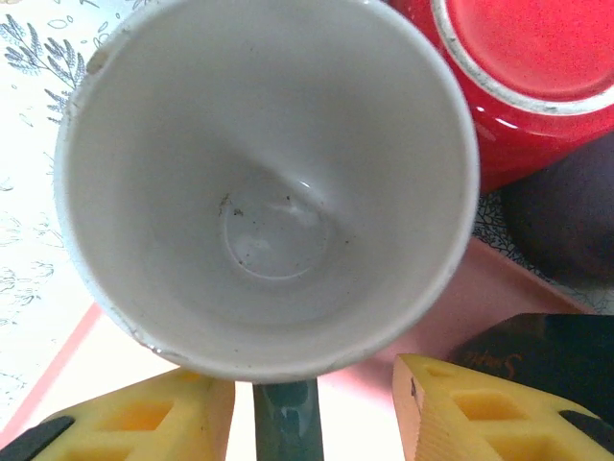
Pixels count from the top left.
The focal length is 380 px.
Camera distance of the pink mat at column 460, row 299, in inches? Roughly is fine. Spell it out.
Answer:
Seven inches
Please identify which of the red mug at column 537, row 78 and the surface at column 68, row 337 is nearest the camera.
Answer:
The red mug at column 537, row 78
Determine whether the surface at column 583, row 133 is located at a distance greater than 2 inches from the camera.
Answer:
Yes
Depth to the surface at column 521, row 342, please. (Unit: inches) Roughly is fine. Spell it out.
Answer:
Five inches
how much further back is the surface at column 312, row 175 compared to the surface at column 115, row 303
(Unit: inches) Roughly is fine. Spell it out.
Answer:
Three inches
Can you tell how far the surface at column 127, row 95 is from the camera, in inches? Roughly is fine. Spell it out.
Answer:
Three inches
The surface at column 373, row 193 — depth, in inches? Roughly is fine. Spell it out.
Answer:
Five inches
Between the pink mat at column 460, row 299 and the red mug at column 537, row 78, what's the distance, in inches? Roughly is fine. Spell it out.
Answer:
Four inches
